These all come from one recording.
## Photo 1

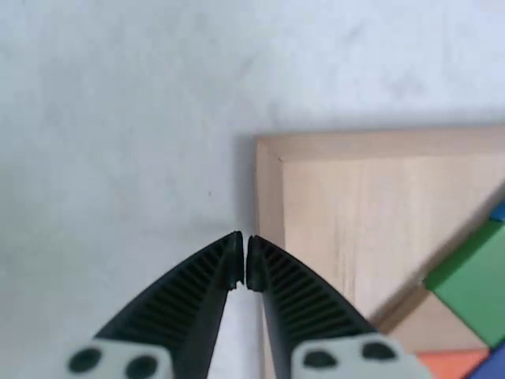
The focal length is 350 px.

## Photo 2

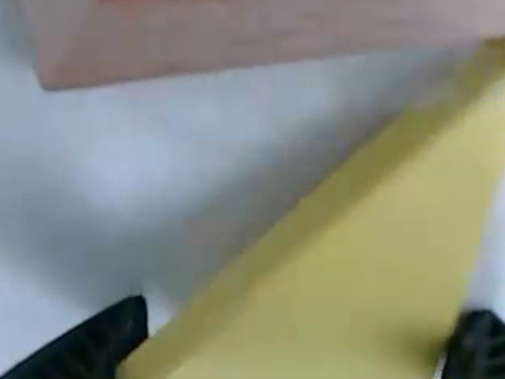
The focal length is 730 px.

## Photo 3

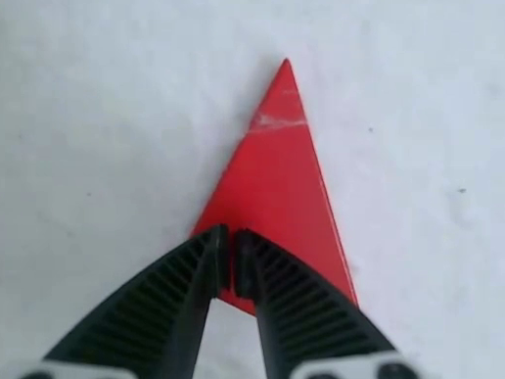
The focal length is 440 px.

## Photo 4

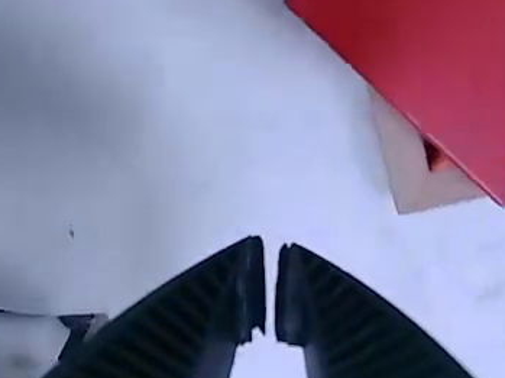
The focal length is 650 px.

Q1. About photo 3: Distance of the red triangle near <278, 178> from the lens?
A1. Its depth is about 4.9 in.

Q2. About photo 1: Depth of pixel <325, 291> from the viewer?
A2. 3.8 in or so.

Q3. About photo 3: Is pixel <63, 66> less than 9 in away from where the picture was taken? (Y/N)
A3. Y

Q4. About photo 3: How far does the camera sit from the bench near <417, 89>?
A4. 4.7 in from the camera.

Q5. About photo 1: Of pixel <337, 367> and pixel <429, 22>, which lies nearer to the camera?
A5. I'd say pixel <337, 367>.

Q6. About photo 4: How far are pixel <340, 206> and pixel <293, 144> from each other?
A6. Close to 0.8 in.

